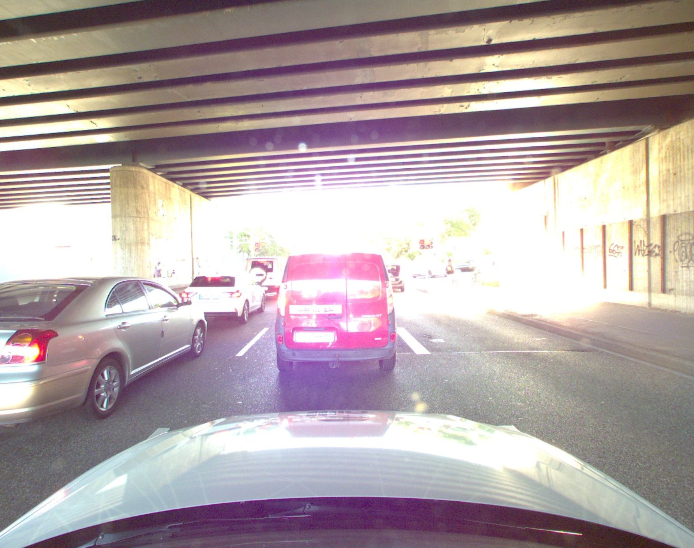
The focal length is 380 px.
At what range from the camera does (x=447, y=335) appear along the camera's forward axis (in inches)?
326

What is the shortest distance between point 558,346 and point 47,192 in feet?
71.5

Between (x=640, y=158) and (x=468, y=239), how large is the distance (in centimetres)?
6406

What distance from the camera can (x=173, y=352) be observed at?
18.1 feet

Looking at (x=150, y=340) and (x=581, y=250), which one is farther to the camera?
(x=581, y=250)

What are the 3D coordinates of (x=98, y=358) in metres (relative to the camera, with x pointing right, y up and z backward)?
(-2.46, -0.82, -3.64)

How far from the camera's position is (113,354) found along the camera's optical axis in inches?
162

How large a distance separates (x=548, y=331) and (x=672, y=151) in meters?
5.73

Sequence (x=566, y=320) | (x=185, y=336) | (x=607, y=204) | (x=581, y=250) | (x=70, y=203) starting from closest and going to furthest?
1. (x=185, y=336)
2. (x=566, y=320)
3. (x=607, y=204)
4. (x=581, y=250)
5. (x=70, y=203)

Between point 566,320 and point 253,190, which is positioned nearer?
point 566,320

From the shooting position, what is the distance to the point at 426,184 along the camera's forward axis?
18559 millimetres

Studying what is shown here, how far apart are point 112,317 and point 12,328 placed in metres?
1.03

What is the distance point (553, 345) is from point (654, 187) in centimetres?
641

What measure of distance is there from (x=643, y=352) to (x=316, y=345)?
522cm

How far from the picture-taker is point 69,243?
60010 mm

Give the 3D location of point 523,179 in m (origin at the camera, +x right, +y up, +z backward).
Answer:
(8.12, 4.34, -17.86)

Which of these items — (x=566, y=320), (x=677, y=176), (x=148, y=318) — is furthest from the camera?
(x=677, y=176)

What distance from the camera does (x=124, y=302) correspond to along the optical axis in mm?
4384

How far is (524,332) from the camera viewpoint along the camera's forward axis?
8675mm

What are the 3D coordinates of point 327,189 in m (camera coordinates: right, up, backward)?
(-1.06, 4.25, -19.10)

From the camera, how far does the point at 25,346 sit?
10.1 feet

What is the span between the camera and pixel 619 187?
37.9 feet

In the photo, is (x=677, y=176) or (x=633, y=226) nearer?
(x=677, y=176)
